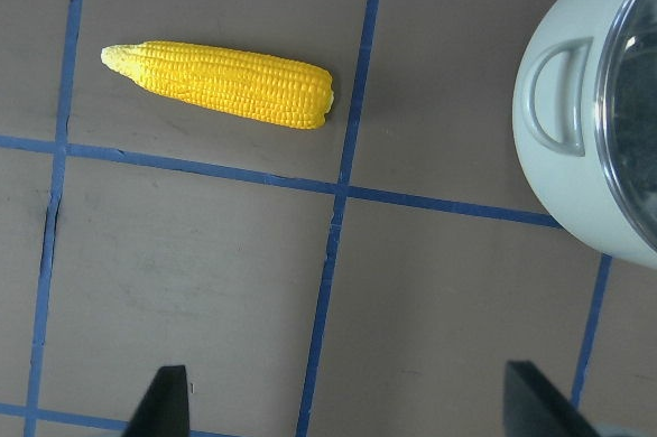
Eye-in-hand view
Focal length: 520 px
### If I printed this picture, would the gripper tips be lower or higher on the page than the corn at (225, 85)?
In the picture, the gripper tips appear lower than the corn at (225, 85).

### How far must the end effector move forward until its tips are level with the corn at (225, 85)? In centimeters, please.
24.1 cm forward.

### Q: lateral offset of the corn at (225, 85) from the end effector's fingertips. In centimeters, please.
For the corn at (225, 85): 6.9 cm to the left.

